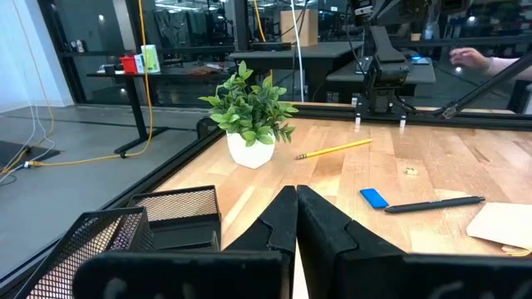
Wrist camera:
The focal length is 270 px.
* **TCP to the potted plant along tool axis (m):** 0.35
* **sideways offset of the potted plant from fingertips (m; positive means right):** -0.05
